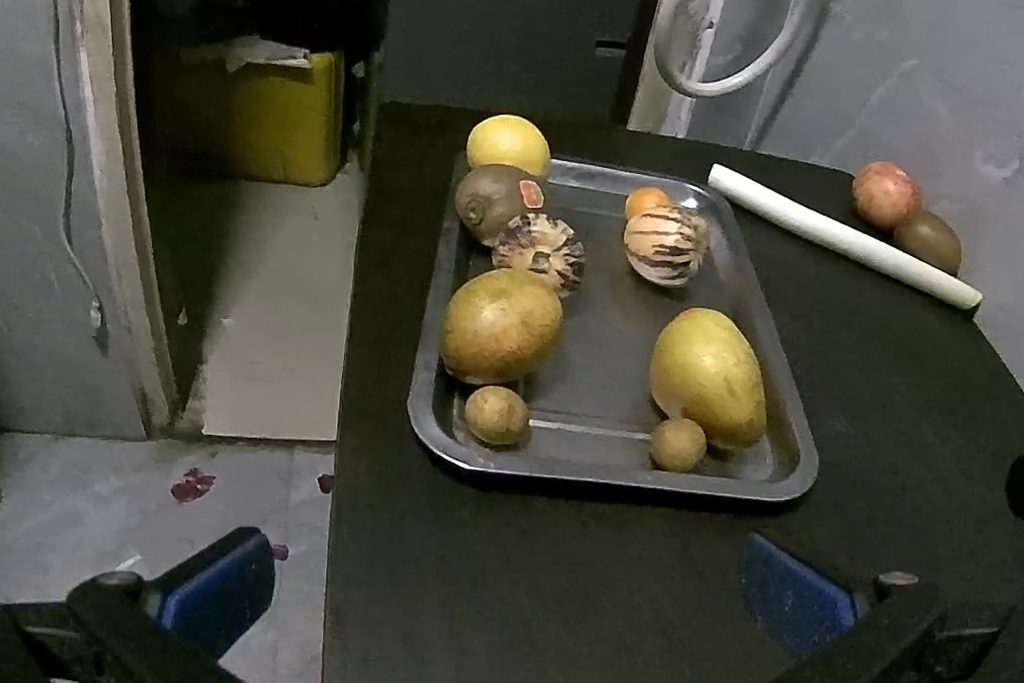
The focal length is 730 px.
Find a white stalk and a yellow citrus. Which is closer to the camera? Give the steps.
White stalk: at (837, 246), depth ~ 53.3 cm
Yellow citrus: at (508, 144), depth ~ 47.8 cm
Compare the depths: 47.8 < 53.3
Answer: yellow citrus
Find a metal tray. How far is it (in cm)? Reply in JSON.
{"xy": [783, 464], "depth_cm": 35.7}
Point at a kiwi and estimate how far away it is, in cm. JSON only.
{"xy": [928, 241], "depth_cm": 52.2}
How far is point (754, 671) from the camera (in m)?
0.273
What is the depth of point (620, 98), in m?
1.025
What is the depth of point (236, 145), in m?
1.722
